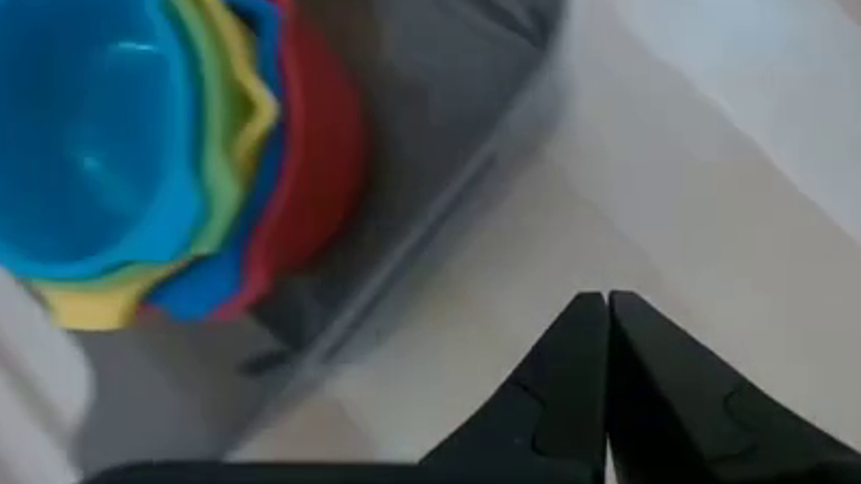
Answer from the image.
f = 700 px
| the light blue cup near column 22, row 41 left/right of gripper | left |
| the light blue cup near column 22, row 41 forward offset from the gripper tips along the gripper's pointing direction | 5.3 cm |
| hand-cam up/down offset from the gripper axis to the light blue cup near column 22, row 41 | up by 3.6 cm |
